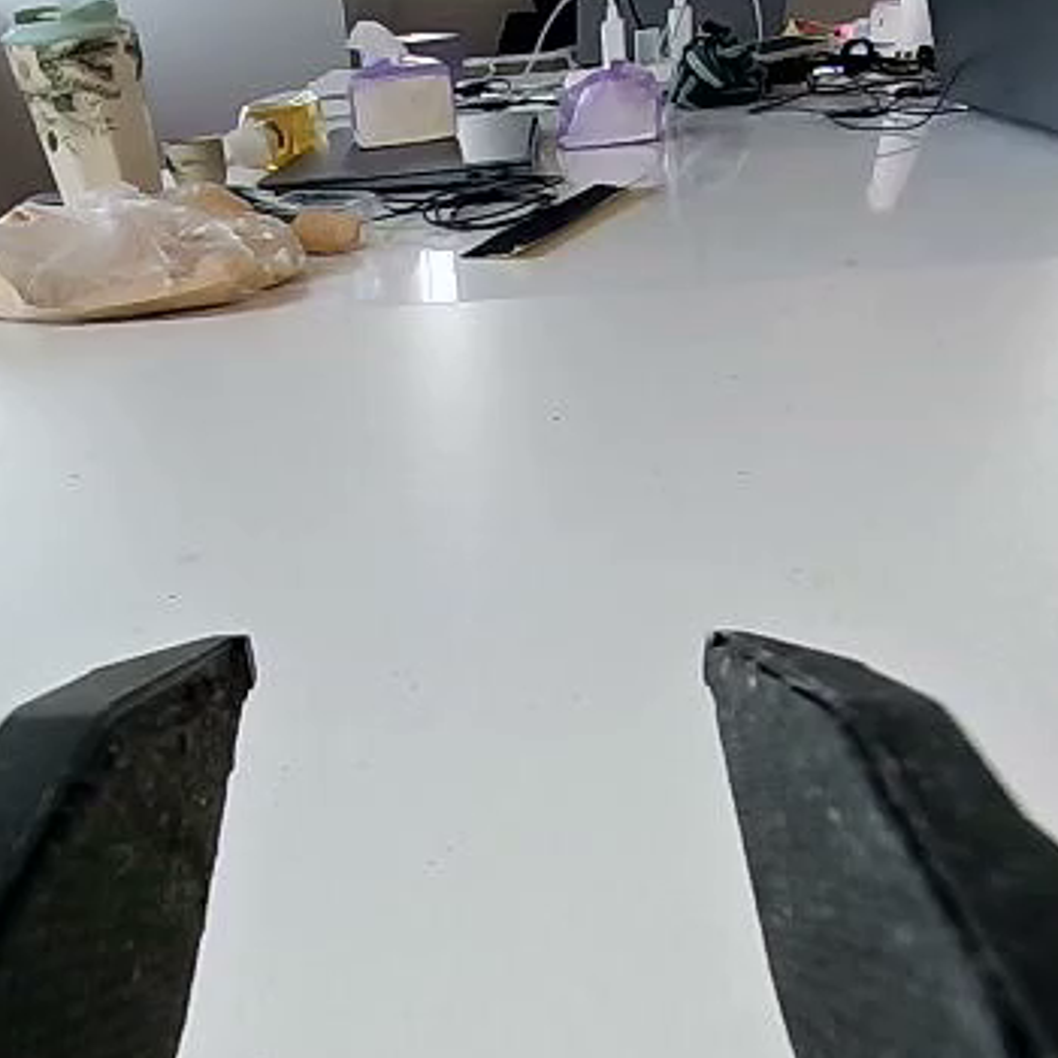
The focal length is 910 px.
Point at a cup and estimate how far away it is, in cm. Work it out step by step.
Position in the image: (86, 92)
Endpoints: (31, 112), (144, 89)
Apparent size = sqrt((144 - 31)^2 + (112 - 89)^2) = 115 px
Physical size ≈ 7.9 cm
Depth = focal length * physical size / apparent size = 910 * 7.9 / 115 = 62.5 cm
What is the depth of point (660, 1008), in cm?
16.4
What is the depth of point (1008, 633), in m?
0.245
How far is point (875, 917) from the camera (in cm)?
6.4
